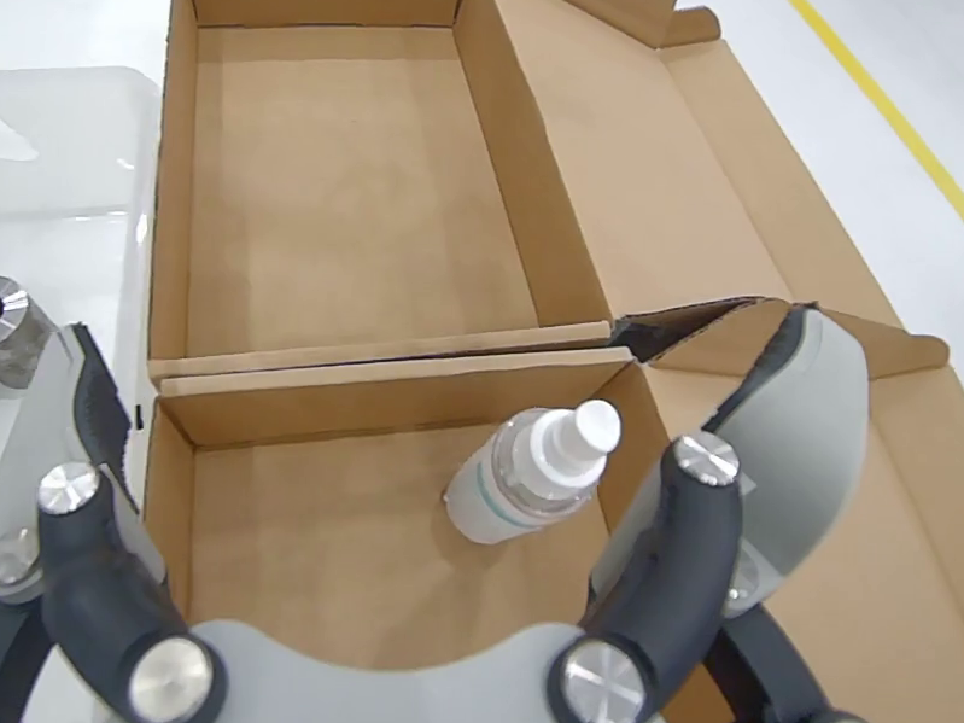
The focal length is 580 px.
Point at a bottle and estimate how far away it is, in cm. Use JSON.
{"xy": [537, 468], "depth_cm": 19.0}
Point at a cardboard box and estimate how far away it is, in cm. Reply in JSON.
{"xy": [419, 198], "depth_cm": 38.6}
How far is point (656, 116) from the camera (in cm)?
43.7
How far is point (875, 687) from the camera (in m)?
0.236
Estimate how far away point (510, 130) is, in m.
0.380
